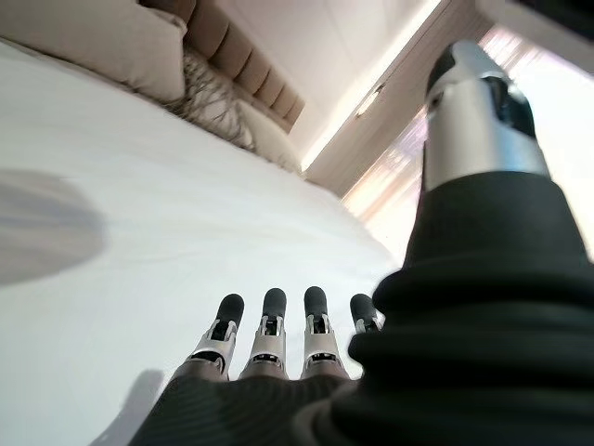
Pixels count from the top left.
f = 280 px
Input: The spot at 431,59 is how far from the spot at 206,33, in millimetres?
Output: 1966
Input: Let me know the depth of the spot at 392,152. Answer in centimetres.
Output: 271.0
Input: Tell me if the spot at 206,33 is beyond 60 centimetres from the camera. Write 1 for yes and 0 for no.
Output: 1
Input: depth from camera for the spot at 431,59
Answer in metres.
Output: 2.373
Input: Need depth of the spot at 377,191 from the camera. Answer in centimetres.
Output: 281.0
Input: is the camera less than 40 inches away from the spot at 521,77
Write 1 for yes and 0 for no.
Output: 0
